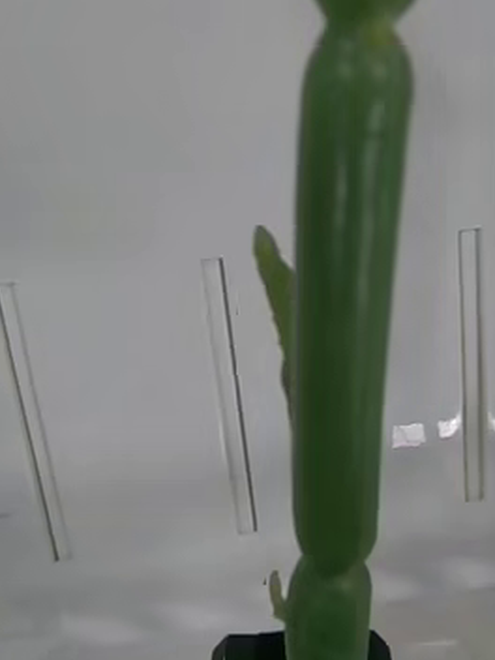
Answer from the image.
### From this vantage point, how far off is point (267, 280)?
~16.7 centimeters

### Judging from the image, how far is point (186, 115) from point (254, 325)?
~4.9 centimeters

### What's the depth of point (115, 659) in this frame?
~19.7 centimeters

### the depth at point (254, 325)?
~17.1 centimeters

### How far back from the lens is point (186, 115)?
~15.4 centimeters

